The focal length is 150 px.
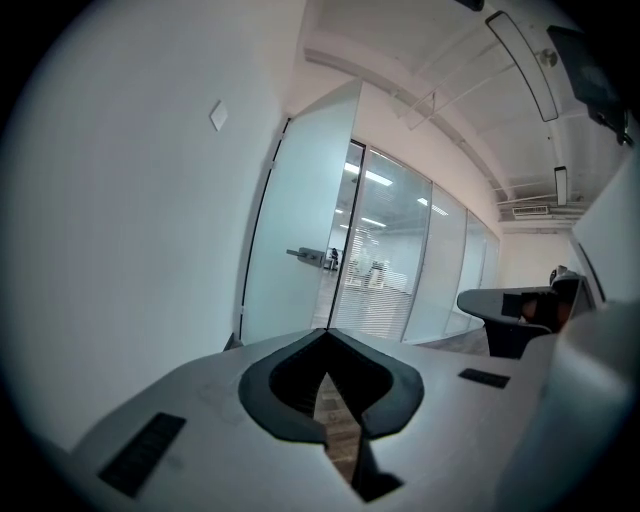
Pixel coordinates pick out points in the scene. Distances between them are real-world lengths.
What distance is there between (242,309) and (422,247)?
87.29 inches

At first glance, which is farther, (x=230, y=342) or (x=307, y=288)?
(x=230, y=342)

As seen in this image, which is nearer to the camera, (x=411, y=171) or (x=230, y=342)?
(x=230, y=342)

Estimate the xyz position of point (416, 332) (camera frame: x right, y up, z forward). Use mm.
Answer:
(1392, -1158, 1885)

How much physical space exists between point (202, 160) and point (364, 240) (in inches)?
57.28

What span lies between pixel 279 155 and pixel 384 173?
1.172 metres

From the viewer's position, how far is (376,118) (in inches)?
57.90

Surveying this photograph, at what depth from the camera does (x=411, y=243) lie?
1.723 m

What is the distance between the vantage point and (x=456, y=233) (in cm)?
195.7

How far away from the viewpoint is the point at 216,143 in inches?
17.61

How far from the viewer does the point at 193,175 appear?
39.2cm

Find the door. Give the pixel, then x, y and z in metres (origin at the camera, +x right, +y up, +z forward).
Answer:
(289, 240), at (-0.202, 0.087, 0.911)

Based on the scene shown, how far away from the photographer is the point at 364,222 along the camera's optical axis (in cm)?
154.1

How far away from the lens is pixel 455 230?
194.5cm

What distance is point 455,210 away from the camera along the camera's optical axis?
1929 millimetres

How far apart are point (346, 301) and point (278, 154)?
5.359 feet

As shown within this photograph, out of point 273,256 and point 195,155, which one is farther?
point 273,256

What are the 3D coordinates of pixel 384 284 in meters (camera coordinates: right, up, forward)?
(0.719, -0.348, 1.663)
